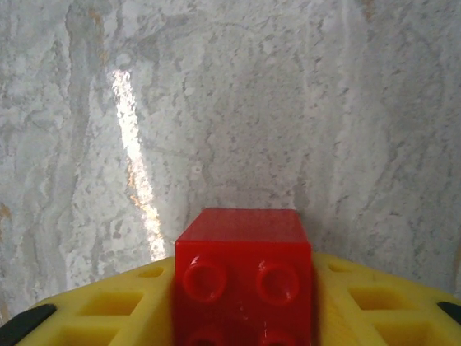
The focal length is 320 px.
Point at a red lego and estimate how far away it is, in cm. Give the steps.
Position in the image: (243, 292)
Edges: (174, 277), (311, 277)
Span in the image = 311 − 174 = 137 px
True span ≈ 3.2 cm
Distance = focal length × true span ÷ span in the image = 320 × 3.2 ÷ 137 = 7.5 cm
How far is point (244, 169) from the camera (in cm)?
11.1
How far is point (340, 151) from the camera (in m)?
0.109
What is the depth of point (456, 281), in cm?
10.7
